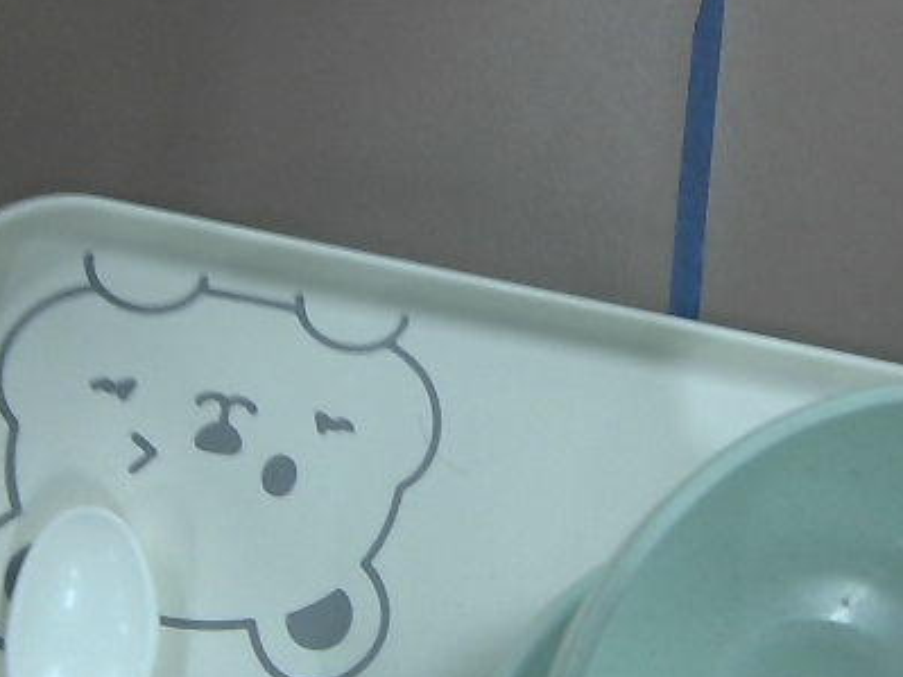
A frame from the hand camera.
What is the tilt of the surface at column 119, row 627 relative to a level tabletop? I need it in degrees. 3°
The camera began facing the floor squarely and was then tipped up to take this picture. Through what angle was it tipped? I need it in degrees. 18°
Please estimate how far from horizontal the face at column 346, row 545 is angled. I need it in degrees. 1°
